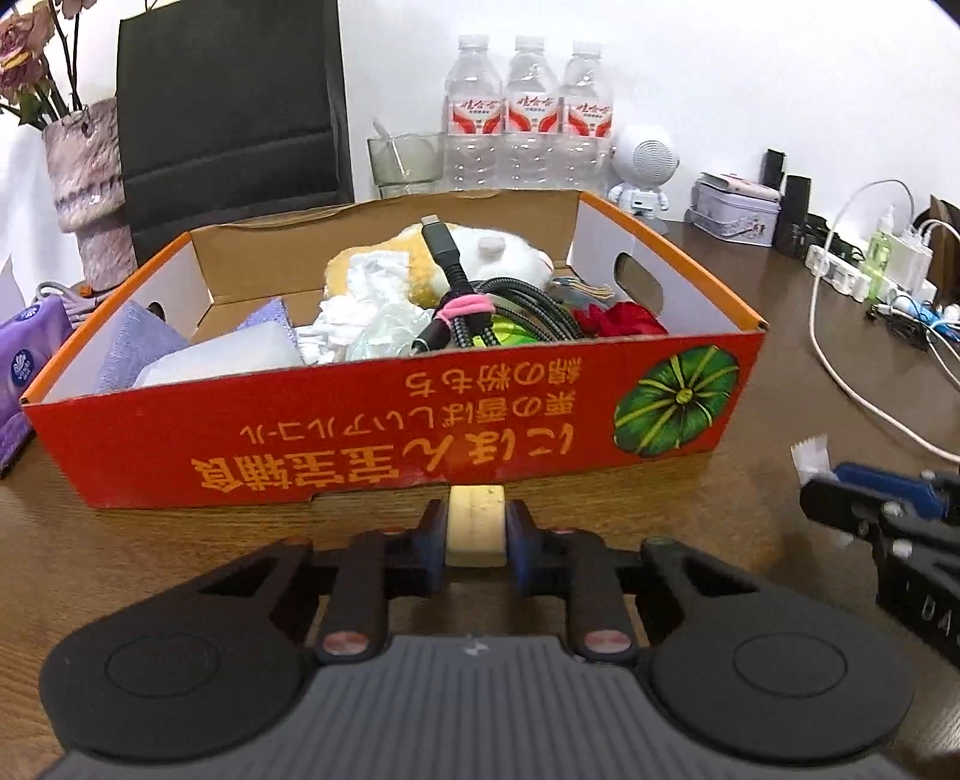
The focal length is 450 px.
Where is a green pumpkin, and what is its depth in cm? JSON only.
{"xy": [681, 396], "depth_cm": 17.0}
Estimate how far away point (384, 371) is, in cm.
13.9
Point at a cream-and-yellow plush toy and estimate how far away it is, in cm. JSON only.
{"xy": [488, 253], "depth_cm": 22.4}
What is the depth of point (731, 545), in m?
0.159
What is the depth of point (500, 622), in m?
0.141
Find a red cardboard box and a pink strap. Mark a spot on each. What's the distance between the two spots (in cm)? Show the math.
Red cardboard box: at (531, 410), depth ≈ 16.0 cm
Pink strap: at (468, 304), depth ≈ 17.9 cm
Difference in the image plane ≈ 4.8 cm
Depth difference = 17.9 - 16.0 = 1.9 cm
Straight-line distance = sqrt(difference in the image plane^2 + depth difference^2) = sqrt(4.8^2 + 1.9^2) = 5.2 cm
